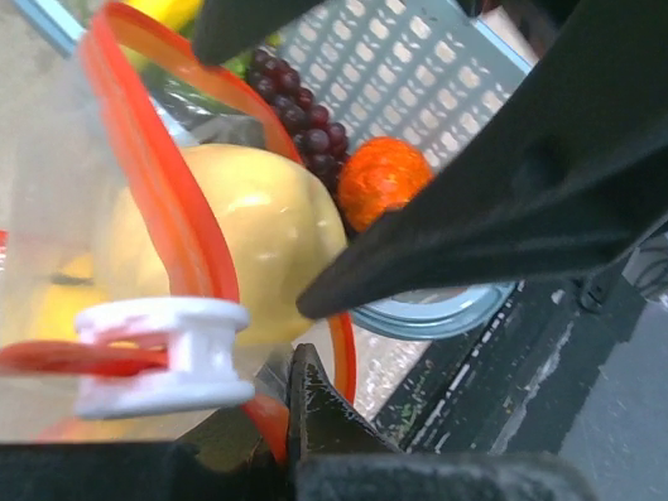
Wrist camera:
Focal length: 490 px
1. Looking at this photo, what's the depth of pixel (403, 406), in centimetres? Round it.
The estimated depth of pixel (403, 406) from the camera is 39 cm.
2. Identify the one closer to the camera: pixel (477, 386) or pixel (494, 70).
Looking at pixel (477, 386) and pixel (494, 70), the camera sits closer to pixel (494, 70).
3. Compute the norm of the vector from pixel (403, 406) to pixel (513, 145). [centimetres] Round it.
The direct distance between pixel (403, 406) and pixel (513, 145) works out to 34 cm.
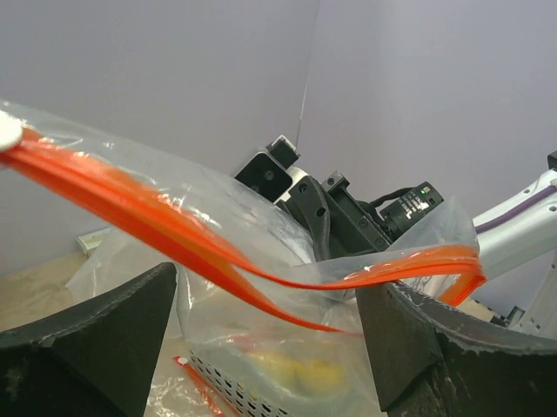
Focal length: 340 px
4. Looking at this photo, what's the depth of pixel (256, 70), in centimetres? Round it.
The estimated depth of pixel (256, 70) from the camera is 87 cm.
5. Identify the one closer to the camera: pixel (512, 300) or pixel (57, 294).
Looking at pixel (512, 300) and pixel (57, 294), the camera sits closer to pixel (57, 294).
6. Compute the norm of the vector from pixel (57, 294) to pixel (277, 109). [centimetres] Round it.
The direct distance between pixel (57, 294) and pixel (277, 109) works out to 71 cm.
